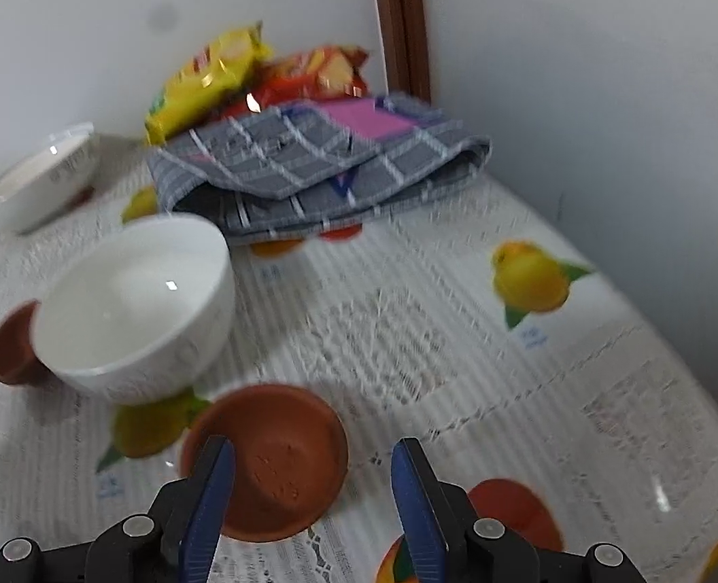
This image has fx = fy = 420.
- the surface at (585, 294) camera distance: 24.2 cm.
- the surface at (199, 380) camera distance: 21.9 cm.
- the surface at (587, 425) camera distance: 18.1 cm.
- the surface at (376, 538) camera distance: 15.4 cm.
